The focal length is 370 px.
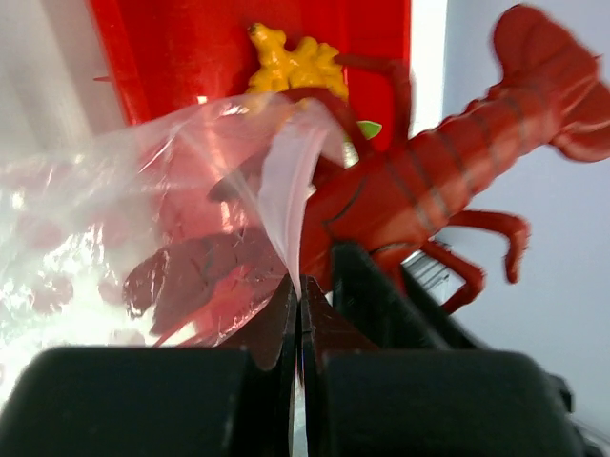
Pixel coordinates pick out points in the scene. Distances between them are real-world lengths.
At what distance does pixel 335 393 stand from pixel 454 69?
67.5 cm

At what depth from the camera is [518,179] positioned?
0.628 meters

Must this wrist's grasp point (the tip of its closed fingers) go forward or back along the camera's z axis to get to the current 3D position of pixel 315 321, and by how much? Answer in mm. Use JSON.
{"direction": "back", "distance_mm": 56}

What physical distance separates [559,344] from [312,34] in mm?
691

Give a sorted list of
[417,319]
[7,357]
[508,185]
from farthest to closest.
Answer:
[508,185]
[7,357]
[417,319]

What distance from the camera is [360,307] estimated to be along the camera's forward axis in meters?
0.159

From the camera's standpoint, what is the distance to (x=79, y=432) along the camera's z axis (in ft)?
0.097

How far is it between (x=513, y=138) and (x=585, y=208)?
0.531 metres

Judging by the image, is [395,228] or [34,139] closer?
[395,228]

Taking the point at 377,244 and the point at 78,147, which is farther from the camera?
the point at 78,147

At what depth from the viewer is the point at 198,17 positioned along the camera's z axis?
0.985 feet

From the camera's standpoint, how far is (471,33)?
23.26 inches

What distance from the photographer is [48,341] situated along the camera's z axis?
0.280m

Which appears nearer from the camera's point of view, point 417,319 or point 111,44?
point 417,319

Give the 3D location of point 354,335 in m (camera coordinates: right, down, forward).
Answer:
(0.011, 0.024, 0.085)

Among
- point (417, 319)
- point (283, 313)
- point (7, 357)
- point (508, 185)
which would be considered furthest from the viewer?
point (508, 185)

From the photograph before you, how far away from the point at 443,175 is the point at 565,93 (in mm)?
65

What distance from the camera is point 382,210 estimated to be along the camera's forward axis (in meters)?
0.166

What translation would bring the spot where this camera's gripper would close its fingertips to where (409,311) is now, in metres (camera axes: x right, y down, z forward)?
(0.044, 0.013, 0.001)

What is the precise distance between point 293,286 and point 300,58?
292mm

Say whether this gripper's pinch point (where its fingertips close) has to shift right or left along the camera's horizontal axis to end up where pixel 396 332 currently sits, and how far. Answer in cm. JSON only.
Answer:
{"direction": "right", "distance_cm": 3.9}

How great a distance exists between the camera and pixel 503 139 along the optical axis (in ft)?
0.543

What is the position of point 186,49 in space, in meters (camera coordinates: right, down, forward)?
(-0.098, -0.150, 0.301)

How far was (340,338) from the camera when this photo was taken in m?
0.082

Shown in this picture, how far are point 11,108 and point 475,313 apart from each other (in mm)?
830

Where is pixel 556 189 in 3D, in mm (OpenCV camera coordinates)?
(402, -68, 592)

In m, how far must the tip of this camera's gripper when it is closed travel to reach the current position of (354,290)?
0.025
